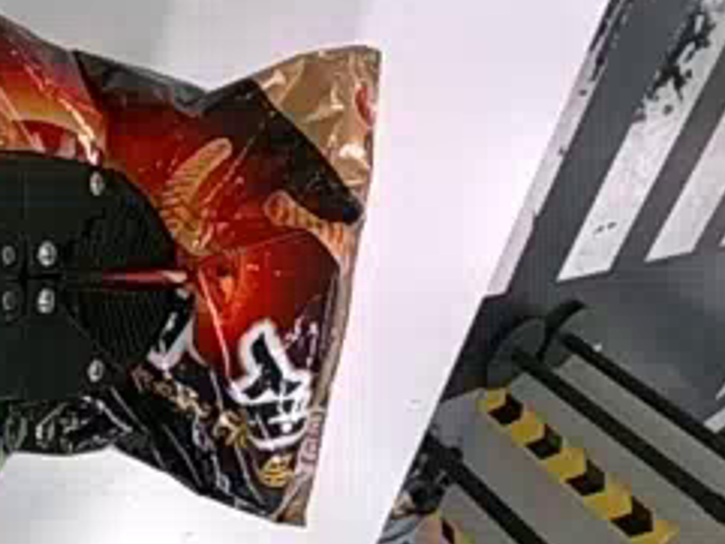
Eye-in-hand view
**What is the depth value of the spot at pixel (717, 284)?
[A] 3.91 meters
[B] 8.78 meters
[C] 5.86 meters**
A

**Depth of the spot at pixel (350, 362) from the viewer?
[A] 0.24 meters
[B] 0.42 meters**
B

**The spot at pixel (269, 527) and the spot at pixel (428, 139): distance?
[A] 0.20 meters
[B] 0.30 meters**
B

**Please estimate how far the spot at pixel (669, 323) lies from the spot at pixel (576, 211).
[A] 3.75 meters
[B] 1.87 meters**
B

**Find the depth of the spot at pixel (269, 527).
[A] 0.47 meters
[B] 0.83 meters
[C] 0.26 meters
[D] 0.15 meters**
A

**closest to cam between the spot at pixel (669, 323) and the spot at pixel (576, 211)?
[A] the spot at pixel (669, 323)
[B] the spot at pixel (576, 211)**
B

